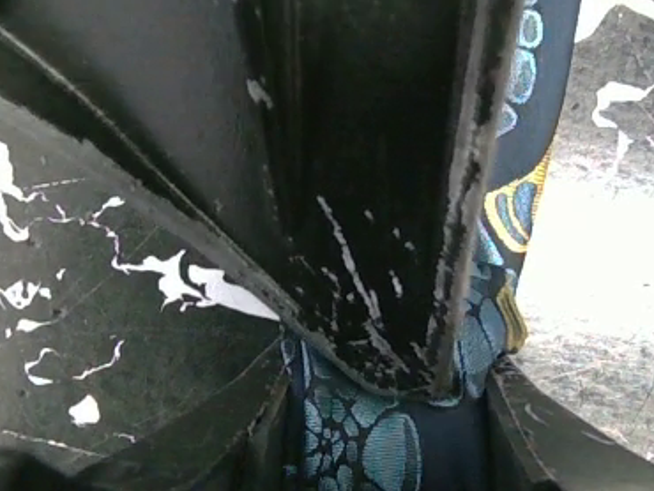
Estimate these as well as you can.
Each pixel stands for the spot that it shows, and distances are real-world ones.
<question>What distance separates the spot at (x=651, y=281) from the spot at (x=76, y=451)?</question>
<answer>approx. 13.5 cm</answer>
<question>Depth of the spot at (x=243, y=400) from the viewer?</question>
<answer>approx. 10.3 cm</answer>
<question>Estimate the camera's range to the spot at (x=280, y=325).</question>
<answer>approx. 15.6 cm</answer>
